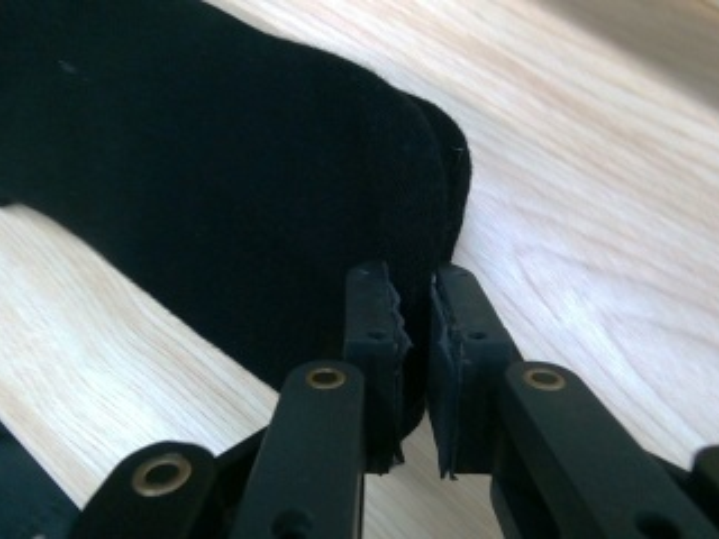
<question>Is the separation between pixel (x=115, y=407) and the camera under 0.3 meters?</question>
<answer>yes</answer>
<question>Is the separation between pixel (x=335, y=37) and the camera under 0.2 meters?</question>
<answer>yes</answer>
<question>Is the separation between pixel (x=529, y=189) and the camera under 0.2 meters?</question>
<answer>yes</answer>
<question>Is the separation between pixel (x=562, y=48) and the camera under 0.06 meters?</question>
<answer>no</answer>
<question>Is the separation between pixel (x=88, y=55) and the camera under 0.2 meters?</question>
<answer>yes</answer>
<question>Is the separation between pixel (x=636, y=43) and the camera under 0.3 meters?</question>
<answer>yes</answer>
